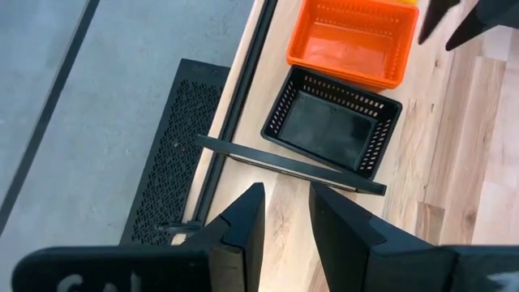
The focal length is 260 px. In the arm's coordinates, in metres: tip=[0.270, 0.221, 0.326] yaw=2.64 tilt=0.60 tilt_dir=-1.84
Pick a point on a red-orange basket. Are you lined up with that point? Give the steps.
Red-orange basket: pixel (352, 36)
Going straight down, the gripper lands at: (300, 206)
Error right in the image ≈ 0.092 m
Error up in the image ≈ 0.263 m
Image right, in the arm's axes = (cos(yaw), sin(yaw)) = (cos(2.64), sin(2.64)) = (-0.877, 0.481)
Image up, in the arm's axes = (-sin(yaw), cos(yaw)) = (-0.481, -0.877)
Move = error right × image right + error up × image up = 0.092 × (-0.877, 0.481) + 0.263 × (-0.481, -0.877) = (-0.207, -0.186) m
Target = tip + move = (0.270, 0.221) + (-0.207, -0.186) = (0.063, 0.035) m
Distance to move = √((-0.207)² + (-0.186)²) = 0.278 m
Lined up (within 0.02 m)? 0.278 ≥ 0.02, so no
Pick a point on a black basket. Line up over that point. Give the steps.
Black basket: pixel (332, 120)
Going straight down, the gripper lands at: (300, 206)
Error right in the image ≈ 0.055 m
Error up in the image ≈ 0.129 m
Image right, in the arm's axes = (cos(yaw), sin(yaw)) = (cos(2.64), sin(2.64)) = (-0.877, 0.481)
Image up, in the arm's axes = (-sin(yaw), cos(yaw)) = (-0.481, -0.877)
Move = error right × image right + error up × image up = 0.055 × (-0.877, 0.481) + 0.129 × (-0.481, -0.877) = (-0.110, -0.087) m
Target = tip + move = (0.270, 0.221) + (-0.110, -0.087) = (0.160, 0.134) m
Distance to move = √((-0.110)² + (-0.087)²) = 0.140 m
Lined up before moving (within 0.02 m)? 0.140 ≥ 0.02, so no
